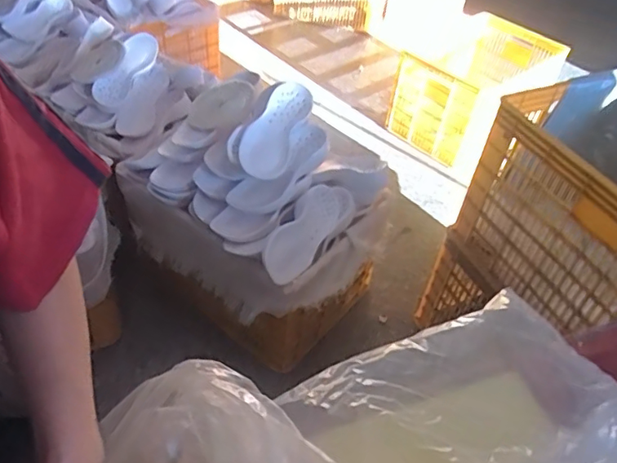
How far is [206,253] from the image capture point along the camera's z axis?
1.286 meters

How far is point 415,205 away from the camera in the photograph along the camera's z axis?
2054 mm

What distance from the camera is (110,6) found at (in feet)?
6.874

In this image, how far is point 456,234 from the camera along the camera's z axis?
132.8 centimetres

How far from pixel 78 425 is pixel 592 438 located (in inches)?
16.24

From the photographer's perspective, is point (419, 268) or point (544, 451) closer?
point (544, 451)

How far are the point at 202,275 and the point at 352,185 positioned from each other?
17.96 inches

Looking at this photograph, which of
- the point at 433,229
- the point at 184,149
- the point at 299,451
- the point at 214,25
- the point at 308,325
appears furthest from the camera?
the point at 214,25

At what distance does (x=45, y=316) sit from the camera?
37.3cm

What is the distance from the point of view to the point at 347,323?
165.2cm

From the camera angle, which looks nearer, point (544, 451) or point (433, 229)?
point (544, 451)

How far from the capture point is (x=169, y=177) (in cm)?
132.3

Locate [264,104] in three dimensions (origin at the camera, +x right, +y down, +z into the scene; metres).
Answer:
(-0.110, -0.314, 1.282)

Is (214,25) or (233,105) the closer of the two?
(233,105)

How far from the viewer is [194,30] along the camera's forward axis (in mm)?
2294

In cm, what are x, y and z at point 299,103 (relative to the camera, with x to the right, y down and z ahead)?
(-2.4, -32.3, 130.1)

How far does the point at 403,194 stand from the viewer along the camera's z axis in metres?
2.092

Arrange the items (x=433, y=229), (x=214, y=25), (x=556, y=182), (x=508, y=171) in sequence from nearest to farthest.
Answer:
(x=556, y=182) → (x=508, y=171) → (x=433, y=229) → (x=214, y=25)

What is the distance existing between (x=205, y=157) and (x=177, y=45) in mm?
1296

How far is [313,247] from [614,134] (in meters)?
0.811

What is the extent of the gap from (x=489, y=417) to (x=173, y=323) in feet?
3.956

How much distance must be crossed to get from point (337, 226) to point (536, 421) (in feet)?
2.757

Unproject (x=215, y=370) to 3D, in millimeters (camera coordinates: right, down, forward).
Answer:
(-86, 128, 475)
